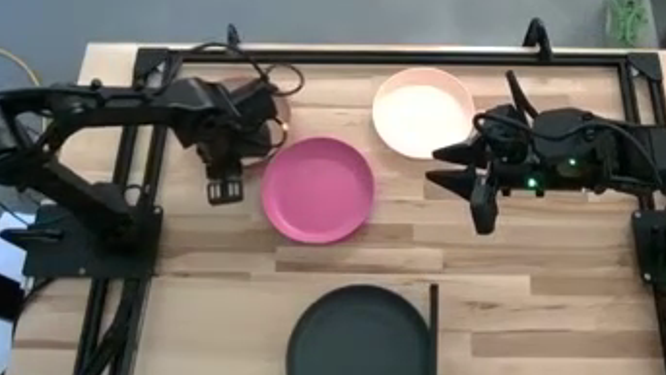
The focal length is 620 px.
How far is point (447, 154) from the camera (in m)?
0.809
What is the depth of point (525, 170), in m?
0.731
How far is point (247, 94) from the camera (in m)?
0.919
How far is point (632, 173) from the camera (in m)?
0.683
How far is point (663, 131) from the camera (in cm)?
69.5
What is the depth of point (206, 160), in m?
1.003
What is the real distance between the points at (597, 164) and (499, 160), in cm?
10.5
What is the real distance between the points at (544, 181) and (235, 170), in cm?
52.2
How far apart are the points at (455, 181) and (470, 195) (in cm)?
7.0
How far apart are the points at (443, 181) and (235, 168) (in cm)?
39.9
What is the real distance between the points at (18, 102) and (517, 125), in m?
0.581
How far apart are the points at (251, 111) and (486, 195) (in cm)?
40.5
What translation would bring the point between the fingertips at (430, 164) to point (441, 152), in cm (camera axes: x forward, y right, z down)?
0.2, 1.5, -1.5
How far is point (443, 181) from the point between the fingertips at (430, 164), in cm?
3.6
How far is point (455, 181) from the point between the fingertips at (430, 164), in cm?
5.0
